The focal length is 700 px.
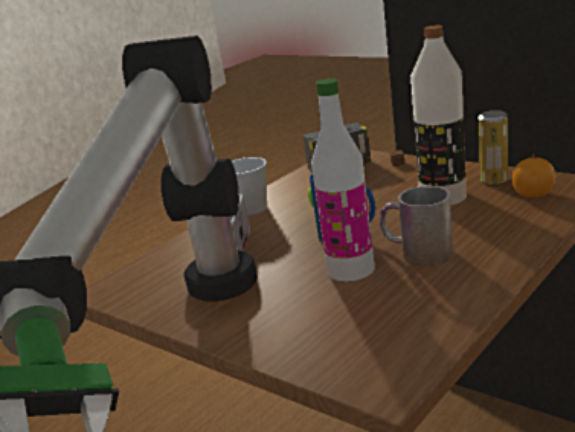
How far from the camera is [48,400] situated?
63.3 centimetres

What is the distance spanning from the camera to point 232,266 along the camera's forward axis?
43.11 inches

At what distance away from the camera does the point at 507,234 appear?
113.6 cm

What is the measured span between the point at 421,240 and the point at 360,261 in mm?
100

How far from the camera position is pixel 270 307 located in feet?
3.414

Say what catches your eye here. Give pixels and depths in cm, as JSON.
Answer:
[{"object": "bottle", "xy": [440, 118], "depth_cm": 121.2}, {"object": "cup", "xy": [252, 182], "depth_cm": 134.6}, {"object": "mug", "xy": [423, 225], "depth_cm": 105.1}]

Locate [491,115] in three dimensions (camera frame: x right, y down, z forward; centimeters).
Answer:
(38.0, -18.7, 129.0)

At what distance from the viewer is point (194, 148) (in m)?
1.000

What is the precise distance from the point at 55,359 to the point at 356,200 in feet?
1.661

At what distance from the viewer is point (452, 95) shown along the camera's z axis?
3.936ft

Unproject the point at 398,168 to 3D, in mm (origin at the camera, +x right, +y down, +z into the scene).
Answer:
(239, -101, 1488)

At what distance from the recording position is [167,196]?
3.391ft

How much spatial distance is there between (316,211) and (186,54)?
0.378 m

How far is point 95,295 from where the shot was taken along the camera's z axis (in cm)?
116.8
